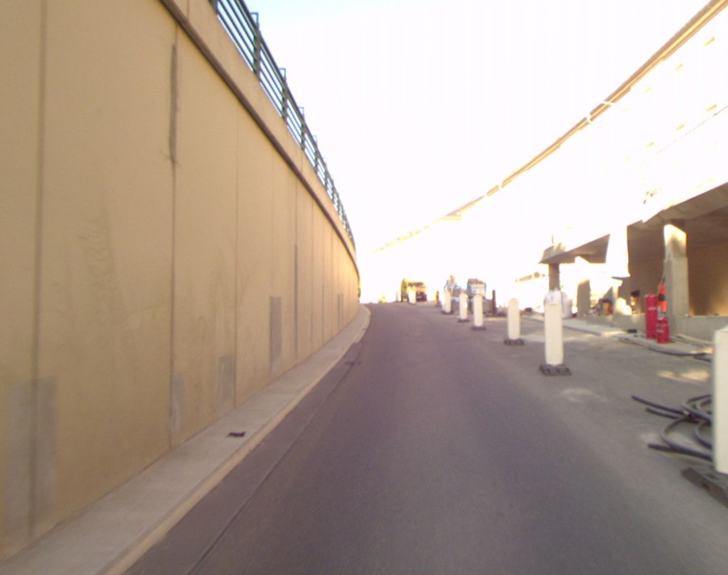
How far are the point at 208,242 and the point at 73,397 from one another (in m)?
2.83

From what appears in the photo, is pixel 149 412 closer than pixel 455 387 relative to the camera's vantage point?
Yes

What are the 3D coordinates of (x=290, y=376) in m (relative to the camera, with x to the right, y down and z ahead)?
(-1.20, 1.57, 11.22)

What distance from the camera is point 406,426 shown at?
7.50 m

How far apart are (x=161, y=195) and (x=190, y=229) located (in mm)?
734

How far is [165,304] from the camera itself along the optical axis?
5757 millimetres

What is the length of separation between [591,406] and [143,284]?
18.9 feet

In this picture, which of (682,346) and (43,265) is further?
(682,346)

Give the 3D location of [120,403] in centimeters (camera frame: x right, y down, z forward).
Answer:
(-178, 87, 494)

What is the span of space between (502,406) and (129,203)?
17.9 ft

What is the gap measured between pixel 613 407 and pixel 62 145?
6815 mm

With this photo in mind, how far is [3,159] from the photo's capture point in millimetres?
3669

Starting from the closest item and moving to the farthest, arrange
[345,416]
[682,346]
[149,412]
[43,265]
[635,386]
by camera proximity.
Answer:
[43,265], [149,412], [345,416], [635,386], [682,346]

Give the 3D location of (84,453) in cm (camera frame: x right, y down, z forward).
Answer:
(-184, 112, 445)

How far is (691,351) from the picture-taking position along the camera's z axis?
42.6 feet

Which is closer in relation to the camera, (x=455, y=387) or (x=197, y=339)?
(x=197, y=339)

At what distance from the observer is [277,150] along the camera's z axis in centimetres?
977

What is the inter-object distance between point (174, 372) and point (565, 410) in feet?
15.9

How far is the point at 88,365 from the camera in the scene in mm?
4518

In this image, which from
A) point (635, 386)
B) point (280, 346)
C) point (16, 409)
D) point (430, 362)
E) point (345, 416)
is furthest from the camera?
point (430, 362)

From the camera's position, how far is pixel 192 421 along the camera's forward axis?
252 inches

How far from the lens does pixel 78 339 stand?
4.35m

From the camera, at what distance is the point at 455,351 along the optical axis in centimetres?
1549
